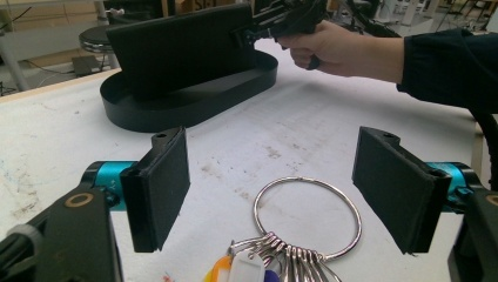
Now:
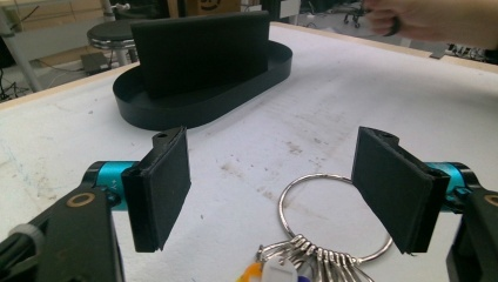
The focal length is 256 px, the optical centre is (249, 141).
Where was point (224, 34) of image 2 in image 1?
[212, 42]
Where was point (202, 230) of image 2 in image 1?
[178, 227]
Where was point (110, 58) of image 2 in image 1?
[102, 61]
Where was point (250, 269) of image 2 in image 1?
[220, 262]
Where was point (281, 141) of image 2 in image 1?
[261, 146]
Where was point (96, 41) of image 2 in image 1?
[88, 44]
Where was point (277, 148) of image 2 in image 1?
[257, 152]
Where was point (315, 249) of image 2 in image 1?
[284, 246]
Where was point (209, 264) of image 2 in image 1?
[183, 259]
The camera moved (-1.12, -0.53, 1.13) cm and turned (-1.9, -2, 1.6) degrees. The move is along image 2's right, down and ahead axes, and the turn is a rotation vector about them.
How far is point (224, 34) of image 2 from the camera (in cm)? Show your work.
In image 1: (212, 42)
Lens distortion: small
Without the rotation = (212, 42) rotated by (1.9, 2, -1.6) degrees = (218, 34)
Parallax in x = 218 - 224 = -6 px, too small to triangulate
Depth ≈ 35.3 cm
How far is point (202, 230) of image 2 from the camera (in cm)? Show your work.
In image 1: (178, 227)
Lens distortion: small
Without the rotation = (178, 227) rotated by (1.9, 2, -1.6) degrees = (190, 219)
Parallax in x = 190 - 202 = -12 px
Pixels from centre = 190 - 249 = -59 px
Depth = (focal length × move right - pixels from centre × move ahead) / parallax = (256 × (-1.12) - (-59) × 1.13) / (-12) = (-286.72 - (-66.67)) / (-12) = -220.05 / (-12) = 18.3 cm
